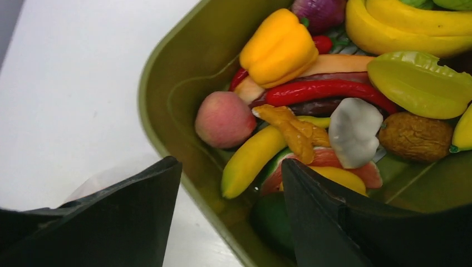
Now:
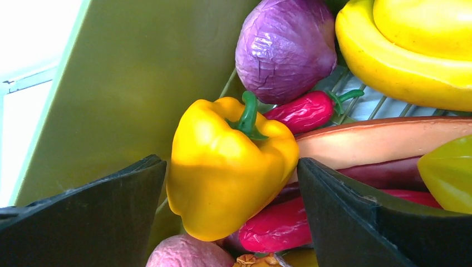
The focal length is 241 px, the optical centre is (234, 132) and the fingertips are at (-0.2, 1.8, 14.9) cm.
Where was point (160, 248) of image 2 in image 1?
[214, 96]
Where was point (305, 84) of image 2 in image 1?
[325, 26]
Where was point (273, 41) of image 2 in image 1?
out of view
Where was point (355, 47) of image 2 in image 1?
[354, 13]
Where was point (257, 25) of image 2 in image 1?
out of view
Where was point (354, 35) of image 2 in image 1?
[355, 6]
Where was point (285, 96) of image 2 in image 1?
[313, 29]
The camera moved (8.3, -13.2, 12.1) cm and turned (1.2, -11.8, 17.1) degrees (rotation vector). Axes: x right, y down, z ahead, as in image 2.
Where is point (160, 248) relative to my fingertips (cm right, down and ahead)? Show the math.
Same point in image 1: (214, 96)
Lens distortion: small
Corrected for the turn = (214, 96) rotated by (-1.2, 11.8, -17.1) degrees = (254, 101)
Parallax in y = 101 − 248 = -147 px
Pixels from centre = 101 − 132 = -31 px
Depth = (focal length × move down − pixels from centre × move ahead) / parallax = (241 × (-13.2) − (-31) × 12.1) / (-147) = (-3181.2 − (-375.1)) / (-147) = -2806.1 / (-147) = 19.1 cm
Right of the camera ≈ -5.9 cm
Down from the camera ≈ 9.3 cm
From the fingertips = (right, down, depth) − fingertips = (-5.9, 9.3, 19.1) − (-0.2, 1.8, 14.9) = (-5.7, 7.5, 4.2) cm
Would closing now pinch that exact spot? no
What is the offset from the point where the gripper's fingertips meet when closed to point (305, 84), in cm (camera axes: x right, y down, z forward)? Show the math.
Same point in image 1: (325, 26)
Lens distortion: small
Corrected for the turn = (325, 26) rotated by (-1.2, 11.8, -17.1) degrees = (346, -9)
Parallax in y = -9 − 84 = -93 px
Pixels from centre = -9 − 132 = -141 px
Depth = (focal length × move down − pixels from centre × move ahead) / parallax = (241 × (-13.2) − (-141) × 12.1) / (-93) = (-3181.2 − (-1706.1)) / (-93) = -1475.1 / (-93) = 15.9 cm
Right of the camera = (x − centre x) × depth / focal length = (305 − 234) × 15.9 / 241 = 4.7 cm
Down from the camera = (y − centre y) × depth / focal length = (84 − 132) × 15.9 / 241 = -3.2 cm
From the fingertips = (right, down, depth) − fingertips = (4.7, -3.2, 15.9) − (-0.2, 1.8, 14.9) = (4.9, -5.0, 1.0) cm
Would closing now pinch that exact spot? no
